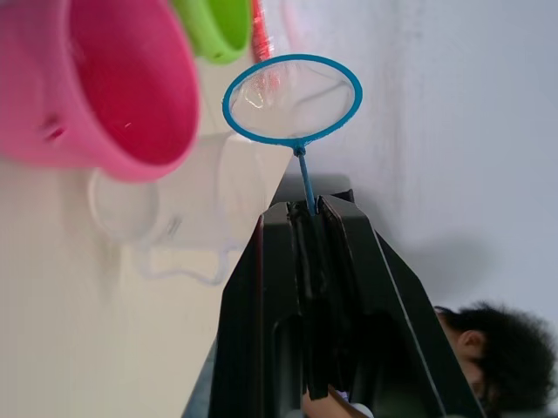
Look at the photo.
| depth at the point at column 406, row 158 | 83.6cm. |
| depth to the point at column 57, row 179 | 22.3cm. |
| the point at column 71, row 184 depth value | 23.2cm. |
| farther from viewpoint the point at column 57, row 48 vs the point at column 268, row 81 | The point at column 268, row 81. |
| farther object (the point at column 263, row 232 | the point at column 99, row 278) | The point at column 99, row 278. |
